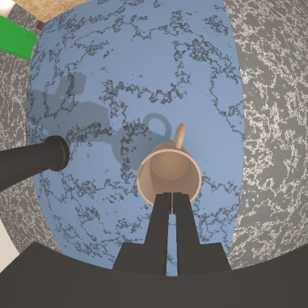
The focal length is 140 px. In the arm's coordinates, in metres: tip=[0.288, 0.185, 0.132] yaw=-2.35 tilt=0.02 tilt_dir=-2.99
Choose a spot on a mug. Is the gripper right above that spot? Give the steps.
Mug: pixel (169, 171)
Where the gripper would land: (171, 163)
Offset right in the picture: about -0.004 m
Offset up in the picture: about -0.014 m
Picture right, in the arm's axes = (cos(yaw), sin(yaw)) = (cos(-2.35), sin(-2.35)) = (-0.703, -0.711)
Picture up, in the arm's axes = (-sin(yaw), cos(yaw)) = (0.711, -0.703)
Move = offset right * picture right + offset up * picture up = -0.004 * (-0.703, -0.711) + (-0.014) * (0.711, -0.703) = (-0.007, 0.013) m
New position = tip + move = (0.288, 0.185) + (-0.007, 0.013) = (0.281, 0.198) m
Distance to move = sqrt((-0.007)^2 + 0.013^2) = 0.015 m
Lined up (within 0.02 m)? 0.015 < 0.02, so yes
